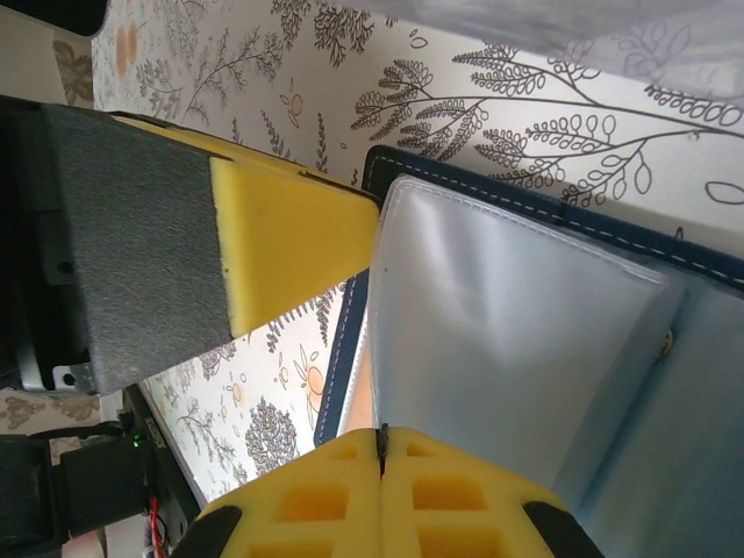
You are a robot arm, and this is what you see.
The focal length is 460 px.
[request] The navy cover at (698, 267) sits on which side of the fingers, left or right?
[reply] right
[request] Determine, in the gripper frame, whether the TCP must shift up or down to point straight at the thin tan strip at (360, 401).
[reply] down
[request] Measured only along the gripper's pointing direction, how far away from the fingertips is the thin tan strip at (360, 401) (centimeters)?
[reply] 4.5 cm
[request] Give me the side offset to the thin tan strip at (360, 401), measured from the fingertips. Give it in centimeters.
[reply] left 0.5 cm
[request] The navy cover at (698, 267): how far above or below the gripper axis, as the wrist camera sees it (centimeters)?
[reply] up 4.3 cm
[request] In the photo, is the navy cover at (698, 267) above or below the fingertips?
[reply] above
